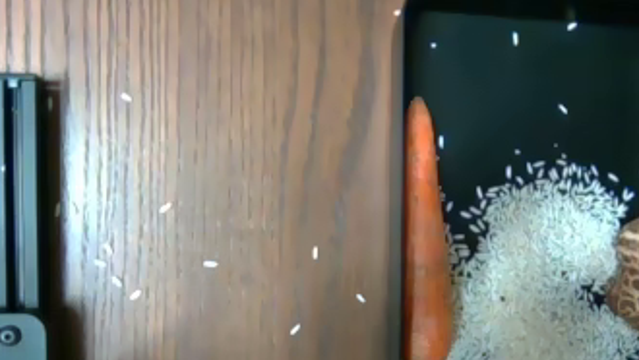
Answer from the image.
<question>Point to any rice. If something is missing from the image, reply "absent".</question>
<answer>(529, 318)</answer>
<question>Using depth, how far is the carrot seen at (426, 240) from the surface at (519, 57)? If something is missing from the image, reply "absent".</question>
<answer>Roughly 114 mm.</answer>
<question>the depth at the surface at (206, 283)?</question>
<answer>Roughly 312 mm.</answer>
